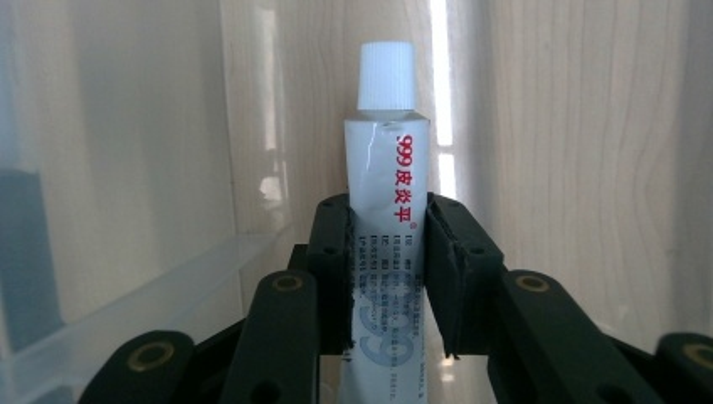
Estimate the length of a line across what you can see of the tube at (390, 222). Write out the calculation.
Real span ≈ 1.7 cm
Edges: (355, 222), (422, 223)
Apparent span = sqrt((422 - 355)^2 + (223 - 222)^2) = 67 px
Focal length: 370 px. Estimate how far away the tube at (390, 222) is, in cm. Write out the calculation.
Depth = focal length * real span / apparent span = 370 * 1.7 / 67 = 9.4 cm
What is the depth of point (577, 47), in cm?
12.7
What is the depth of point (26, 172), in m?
0.135
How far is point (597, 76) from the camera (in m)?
0.128
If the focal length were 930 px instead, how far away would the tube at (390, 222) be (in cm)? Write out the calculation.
Depth = focal length * real span / apparent span = 930 * 1.7 / 67 = 23.6 cm
